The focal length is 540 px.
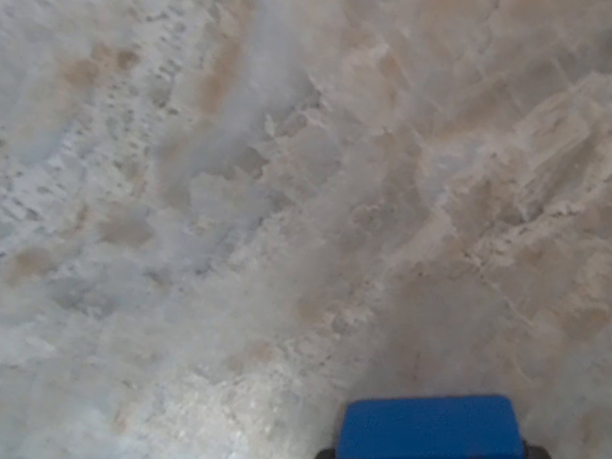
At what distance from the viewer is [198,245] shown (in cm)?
10.0

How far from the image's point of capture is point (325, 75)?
0.290 ft

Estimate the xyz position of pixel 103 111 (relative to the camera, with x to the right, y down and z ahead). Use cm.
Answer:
(-3.1, -1.8, 9.7)

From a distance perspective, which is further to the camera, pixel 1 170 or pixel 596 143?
pixel 1 170

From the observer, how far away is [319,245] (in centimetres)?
9.6

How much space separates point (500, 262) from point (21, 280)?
8.2 centimetres

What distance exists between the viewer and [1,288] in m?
0.11

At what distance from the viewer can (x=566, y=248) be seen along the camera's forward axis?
8.8 cm

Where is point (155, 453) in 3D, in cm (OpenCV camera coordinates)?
(-2.5, 3.7, 11.2)

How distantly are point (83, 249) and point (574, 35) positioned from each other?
0.09 meters

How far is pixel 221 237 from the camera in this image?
0.10 m

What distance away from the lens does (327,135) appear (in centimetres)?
9.1

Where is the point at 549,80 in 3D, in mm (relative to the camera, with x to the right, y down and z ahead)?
(40, -23, 81)

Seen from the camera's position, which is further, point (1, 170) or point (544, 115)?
point (1, 170)

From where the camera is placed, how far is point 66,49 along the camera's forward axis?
0.10 meters

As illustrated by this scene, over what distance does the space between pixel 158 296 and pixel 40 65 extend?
40 mm

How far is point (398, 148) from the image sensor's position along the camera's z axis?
0.292 feet

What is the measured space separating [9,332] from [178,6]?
6.1 cm

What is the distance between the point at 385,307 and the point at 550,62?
4.9 cm
